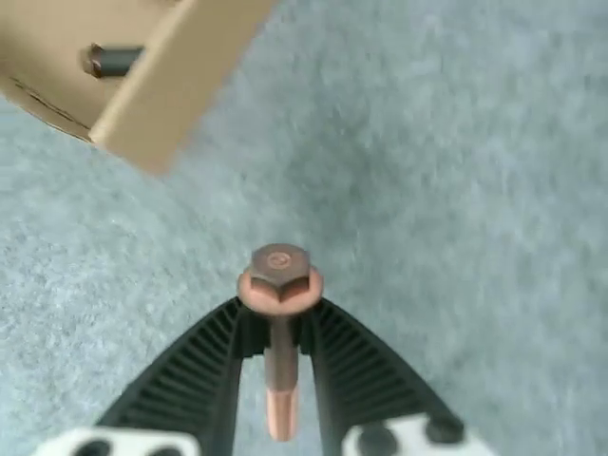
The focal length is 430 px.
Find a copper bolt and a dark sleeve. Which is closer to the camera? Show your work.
Copper bolt: at (279, 285), depth ~ 11.2 cm
Dark sleeve: at (112, 61), depth ~ 26.5 cm
Compare the depths: 11.2 < 26.5
Answer: copper bolt
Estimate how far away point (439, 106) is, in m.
0.250
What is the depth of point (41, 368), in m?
0.264
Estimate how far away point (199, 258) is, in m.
0.260
